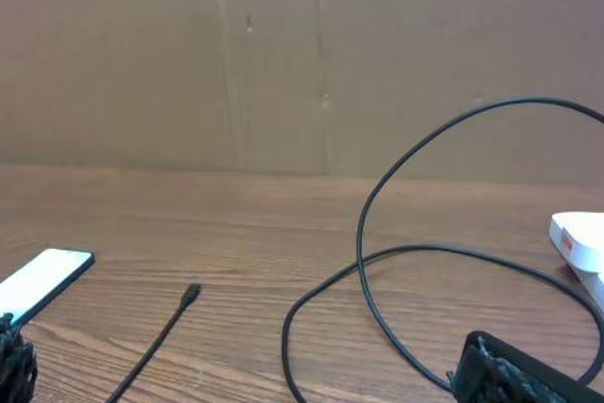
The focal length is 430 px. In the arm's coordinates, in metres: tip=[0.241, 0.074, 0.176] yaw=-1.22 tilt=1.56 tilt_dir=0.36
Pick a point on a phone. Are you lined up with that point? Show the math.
Phone: at (23, 294)
Going straight down, the gripper lands: below the image
Gap right in the image ≈ -0.260 m
Gap up in the image ≈ 0.279 m
Image right, in the arm's axes = (cos(yaw), sin(yaw)) = (cos(-1.22), sin(-1.22)) = (0.344, -0.939)
Image up, in the arm's axes = (-sin(yaw), cos(yaw)) = (0.939, 0.344)
Move = gap right × image right + gap up × image up = -0.260 × (0.344, -0.939) + 0.279 × (0.939, 0.344) = (0.173, 0.340) m
Goal = tip + move = (0.241, 0.074) + (0.173, 0.340) = (0.414, 0.414) m
Length of the move = √(0.173² + 0.340²) = 0.381 m
Lined up (within 0.02 m)? 0.381 ≥ 0.02, so no
